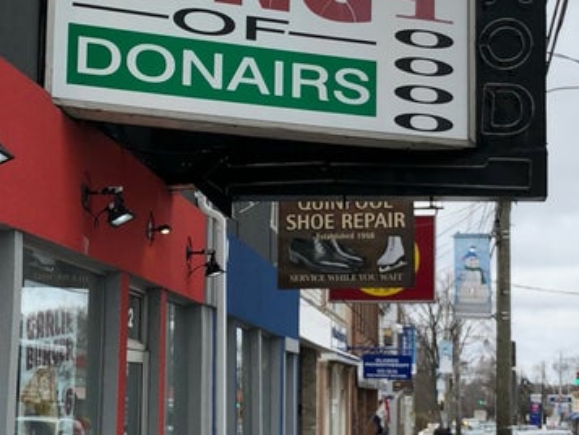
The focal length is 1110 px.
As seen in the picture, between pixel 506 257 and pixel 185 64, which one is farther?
pixel 506 257

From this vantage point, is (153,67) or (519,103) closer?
(153,67)

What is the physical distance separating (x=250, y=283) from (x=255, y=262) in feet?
1.93

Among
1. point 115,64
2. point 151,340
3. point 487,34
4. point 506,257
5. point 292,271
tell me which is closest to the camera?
point 115,64

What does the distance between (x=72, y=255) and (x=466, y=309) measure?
13358 mm

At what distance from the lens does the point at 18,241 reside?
6.69 m

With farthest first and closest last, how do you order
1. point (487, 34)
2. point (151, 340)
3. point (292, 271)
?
point (292, 271) → point (151, 340) → point (487, 34)

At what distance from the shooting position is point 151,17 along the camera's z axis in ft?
23.5

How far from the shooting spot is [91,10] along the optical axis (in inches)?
282

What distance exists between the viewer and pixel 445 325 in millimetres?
59567

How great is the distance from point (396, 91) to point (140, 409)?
425 centimetres

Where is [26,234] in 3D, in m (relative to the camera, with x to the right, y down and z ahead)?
(-1.64, 0.11, 6.86)

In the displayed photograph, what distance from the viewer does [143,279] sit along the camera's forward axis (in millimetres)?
9715

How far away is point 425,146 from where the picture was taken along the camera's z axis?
808 cm

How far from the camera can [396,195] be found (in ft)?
29.8

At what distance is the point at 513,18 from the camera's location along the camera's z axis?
8.45 metres

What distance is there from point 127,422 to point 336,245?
6.31 m

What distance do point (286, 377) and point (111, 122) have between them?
13.7 meters

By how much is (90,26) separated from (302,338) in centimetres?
1455

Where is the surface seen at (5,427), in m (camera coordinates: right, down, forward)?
(-1.68, 1.25, 6.51)

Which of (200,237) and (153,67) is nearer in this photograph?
(153,67)

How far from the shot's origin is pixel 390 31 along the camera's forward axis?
784 cm

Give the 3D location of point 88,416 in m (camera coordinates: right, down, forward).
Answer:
(-1.59, 1.57, 8.67)
